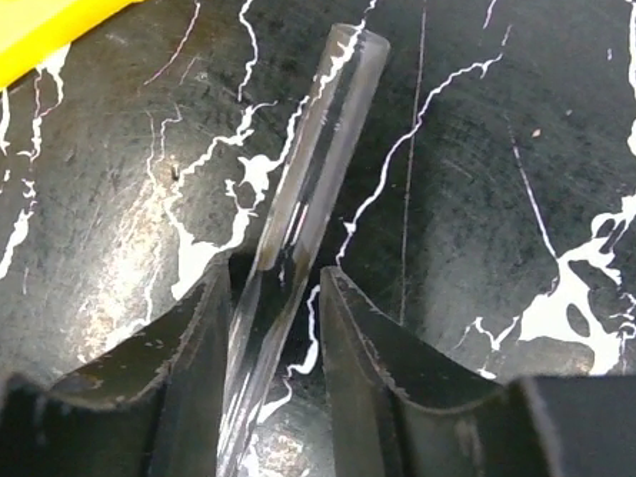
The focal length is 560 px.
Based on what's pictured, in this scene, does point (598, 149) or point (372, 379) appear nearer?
point (372, 379)

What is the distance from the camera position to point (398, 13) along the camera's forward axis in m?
0.143

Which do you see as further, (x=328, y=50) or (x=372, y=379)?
(x=328, y=50)

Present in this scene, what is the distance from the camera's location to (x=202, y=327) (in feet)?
0.329

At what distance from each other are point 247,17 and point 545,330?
0.115 metres

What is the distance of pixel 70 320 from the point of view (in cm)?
15.9

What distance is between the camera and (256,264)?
15.3cm

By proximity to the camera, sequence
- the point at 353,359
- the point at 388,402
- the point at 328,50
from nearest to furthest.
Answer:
the point at 388,402 < the point at 353,359 < the point at 328,50

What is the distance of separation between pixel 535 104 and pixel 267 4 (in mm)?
74

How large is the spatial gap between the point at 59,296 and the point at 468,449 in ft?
0.469

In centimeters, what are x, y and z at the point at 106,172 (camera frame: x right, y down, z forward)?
(-5.9, -1.9, 15.2)

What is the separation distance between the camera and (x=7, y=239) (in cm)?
15.6

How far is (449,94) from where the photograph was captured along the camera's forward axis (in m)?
0.146

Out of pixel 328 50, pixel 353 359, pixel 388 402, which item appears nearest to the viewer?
pixel 388 402

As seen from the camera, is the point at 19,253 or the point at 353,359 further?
the point at 19,253

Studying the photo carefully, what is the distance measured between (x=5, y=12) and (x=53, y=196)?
50 mm

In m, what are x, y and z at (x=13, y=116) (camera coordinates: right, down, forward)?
(-0.086, -0.034, 0.150)

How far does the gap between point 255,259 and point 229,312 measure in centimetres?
2.0

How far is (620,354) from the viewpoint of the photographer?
155 mm

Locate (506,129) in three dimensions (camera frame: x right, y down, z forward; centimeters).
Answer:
(4.9, -2.8, 14.7)

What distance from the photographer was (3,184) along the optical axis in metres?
0.153

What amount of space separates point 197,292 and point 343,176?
52mm

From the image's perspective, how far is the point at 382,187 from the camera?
15.0 cm
